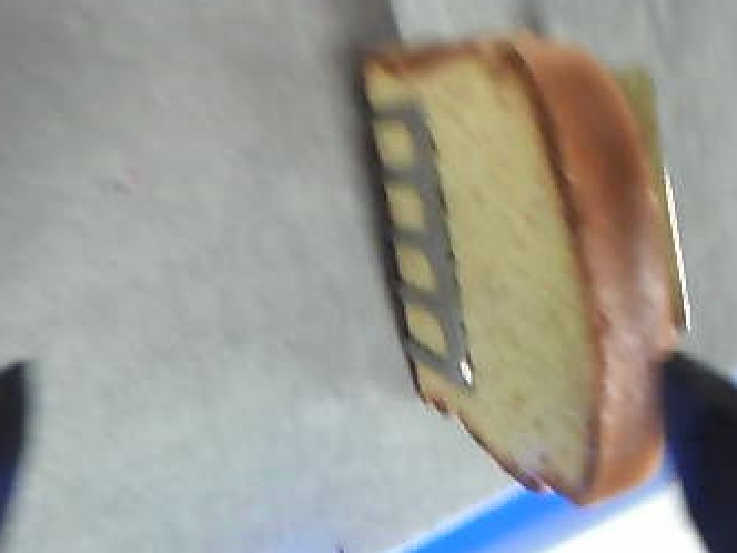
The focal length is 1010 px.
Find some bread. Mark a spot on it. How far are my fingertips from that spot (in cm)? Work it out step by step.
Where the fingertips would meet: pixel (347, 389), depth ≈ 13.3 cm
Bread: pixel (520, 263), depth ≈ 24.0 cm
Forward = object depth - fingertip depth = 24.0 - 13.3 = 10.7 cm
Right of the fingertips ≈ 4.1 cm
Down from the fingertips ≈ -0.8 cm
Total distance = sqrt(forward^2 + right^2 + down^2) = sqrt(10.7^2 + 4.1^2 + (-0.8)^2) = 11.5 cm
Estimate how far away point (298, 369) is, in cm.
31.4
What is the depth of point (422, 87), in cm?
27.4
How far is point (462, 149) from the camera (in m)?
0.257
